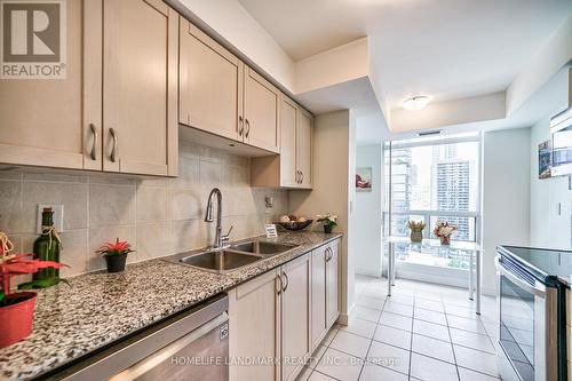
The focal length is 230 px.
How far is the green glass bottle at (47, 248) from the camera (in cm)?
93.1
